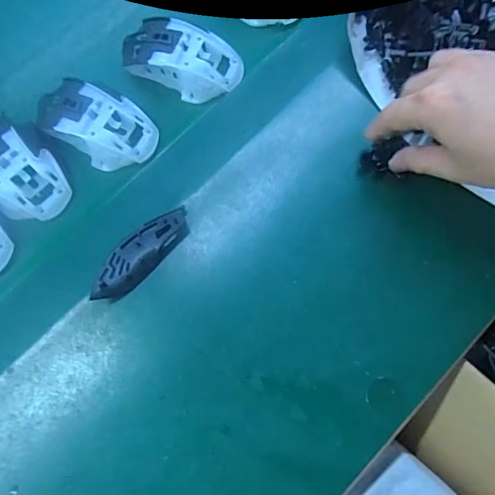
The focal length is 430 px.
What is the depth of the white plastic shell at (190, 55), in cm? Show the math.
Endpoints: (128, 35), (232, 90)
Actual size ≈ 11.2 cm
Size in pixels = √((232 - 128)² + (90 - 35)²) = 118 px
Distance = focal length · actual size / size in pixels = 430 · 11.2 / 118 = 40.8 cm
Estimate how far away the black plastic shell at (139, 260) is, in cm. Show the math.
Endpoints: (91, 300), (184, 207)
Actual size ≈ 11.0 cm
Size in pixels = √((184 - 91)² + (300 - 207)²) = 132 px
Distance = focal length · actual size / size in pixels = 430 · 11.0 / 132 = 35.8 cm
